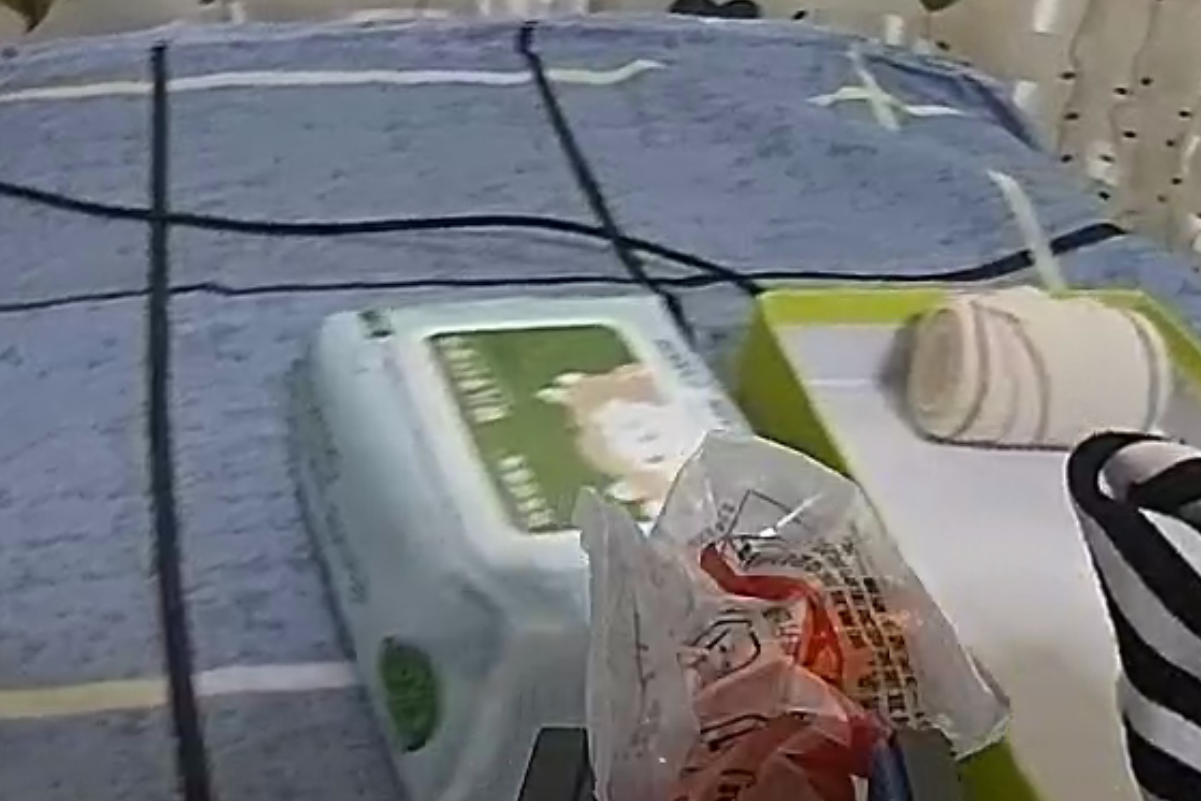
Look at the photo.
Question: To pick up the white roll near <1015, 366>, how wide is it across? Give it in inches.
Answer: Close to 1.8 inches.

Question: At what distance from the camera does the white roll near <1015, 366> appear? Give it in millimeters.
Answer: It's roughly 385 millimeters from the lens.

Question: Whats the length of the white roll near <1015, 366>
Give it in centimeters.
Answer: Estimated 8.5 centimeters.

